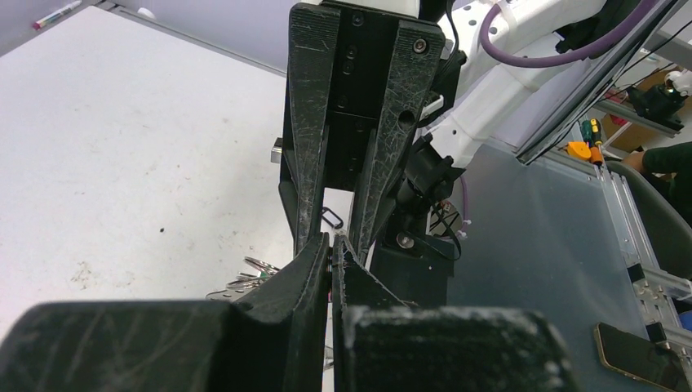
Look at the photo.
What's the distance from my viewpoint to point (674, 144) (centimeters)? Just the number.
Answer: 125.3
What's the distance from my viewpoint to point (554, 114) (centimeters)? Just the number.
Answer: 70.8
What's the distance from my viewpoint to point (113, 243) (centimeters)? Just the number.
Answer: 46.5
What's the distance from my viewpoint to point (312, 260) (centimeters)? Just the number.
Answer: 10.9
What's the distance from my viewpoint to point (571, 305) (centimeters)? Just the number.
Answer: 60.3
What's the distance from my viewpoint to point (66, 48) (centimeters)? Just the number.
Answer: 64.7
